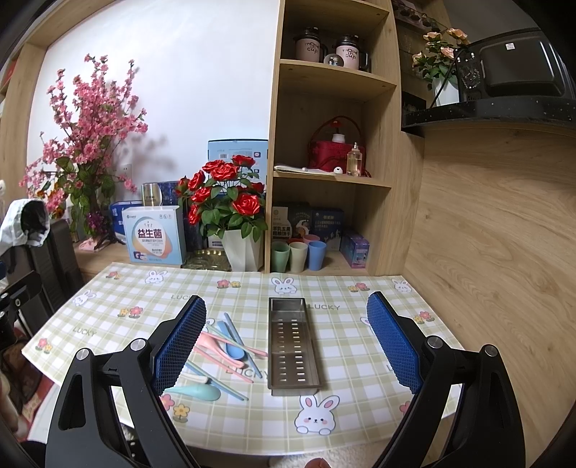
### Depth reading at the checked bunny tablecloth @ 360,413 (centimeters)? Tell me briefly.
Looks like 29.4 centimeters.

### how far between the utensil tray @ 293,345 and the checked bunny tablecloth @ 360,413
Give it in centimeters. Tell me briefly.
About 22.6 centimeters apart.

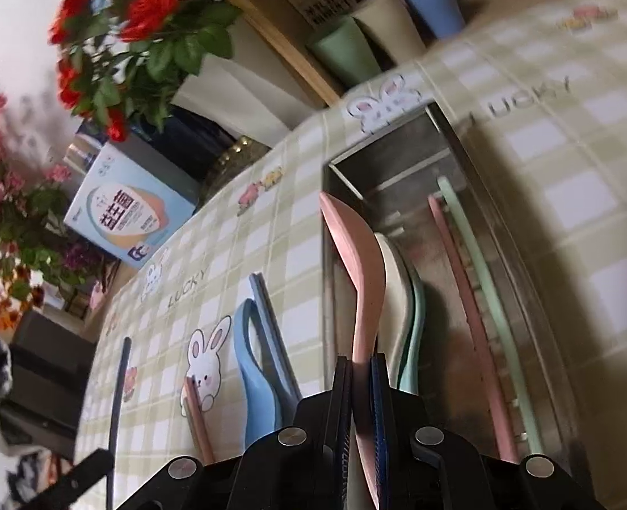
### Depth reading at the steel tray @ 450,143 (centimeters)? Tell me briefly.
Looks like 17.9 centimeters.

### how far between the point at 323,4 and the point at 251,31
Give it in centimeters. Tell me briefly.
About 19.8 centimeters apart.

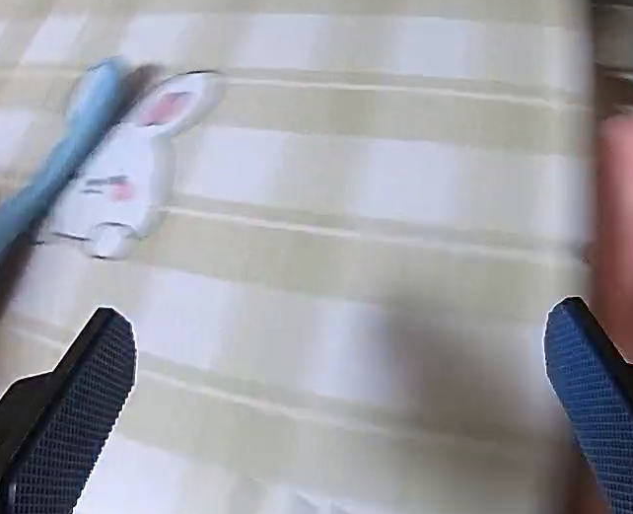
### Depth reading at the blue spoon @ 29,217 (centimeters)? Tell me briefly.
Looks like 23.4 centimeters.

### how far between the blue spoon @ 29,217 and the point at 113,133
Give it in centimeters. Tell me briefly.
About 5.2 centimeters apart.

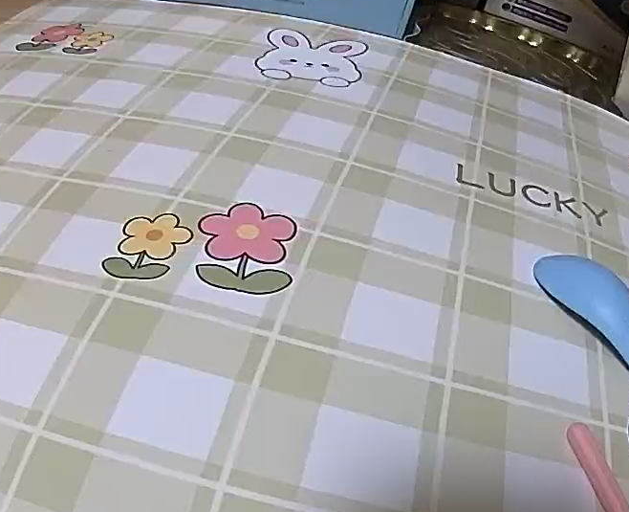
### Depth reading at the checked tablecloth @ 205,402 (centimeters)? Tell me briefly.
Looks like 18.9 centimeters.

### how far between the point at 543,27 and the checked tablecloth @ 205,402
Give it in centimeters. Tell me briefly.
About 63.9 centimeters apart.

